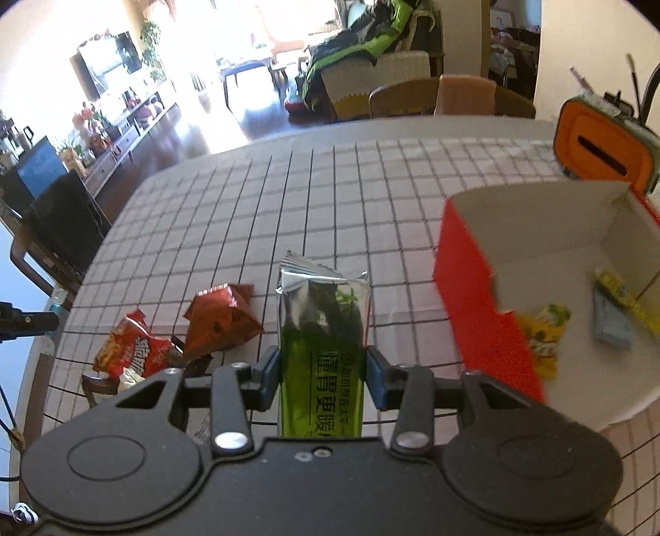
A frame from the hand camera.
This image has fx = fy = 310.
the red open box at (474, 313)-the red chip packet at (132, 351) closer to camera = The red open box.
the yellow packet at (545, 334)-the point at (533, 62) closer to camera = The yellow packet at (545, 334).
the point at (191, 77)-the tabletop at (330, 198) closer to camera = The tabletop at (330, 198).
the green snack packet at (323, 355)-the crumpled brown-red foil bag at (221, 316) closer to camera = The green snack packet.
the point at (387, 176)-the point at (387, 351) closer to camera = The point at (387, 351).
the point at (416, 26)-the point at (163, 122) closer to camera = The point at (416, 26).
measured distance the green snack packet at (323, 355) to the crumpled brown-red foil bag at (221, 316) = 6.8 in.
the point at (423, 64) camera distance = 58.3 in.
